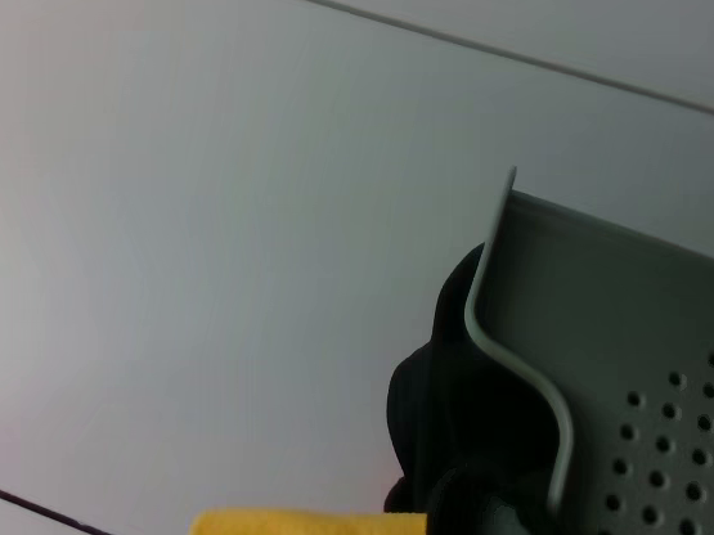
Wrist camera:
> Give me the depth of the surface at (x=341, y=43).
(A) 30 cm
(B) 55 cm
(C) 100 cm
B
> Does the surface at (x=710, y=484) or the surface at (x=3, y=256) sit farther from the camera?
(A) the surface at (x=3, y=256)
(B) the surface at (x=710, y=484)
A
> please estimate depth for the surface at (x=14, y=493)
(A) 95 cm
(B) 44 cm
B
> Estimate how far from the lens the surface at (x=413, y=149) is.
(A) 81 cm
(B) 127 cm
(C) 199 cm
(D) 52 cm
D
